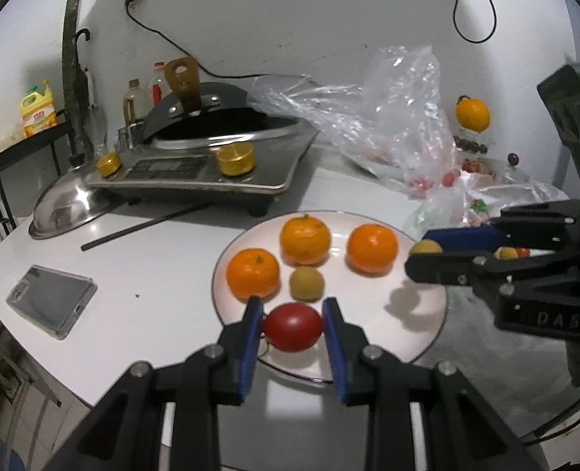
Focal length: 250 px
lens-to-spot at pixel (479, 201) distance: 27 cm
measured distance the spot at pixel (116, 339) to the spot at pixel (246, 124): 34 cm
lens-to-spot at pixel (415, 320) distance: 16 cm
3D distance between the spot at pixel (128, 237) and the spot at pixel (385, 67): 42 cm
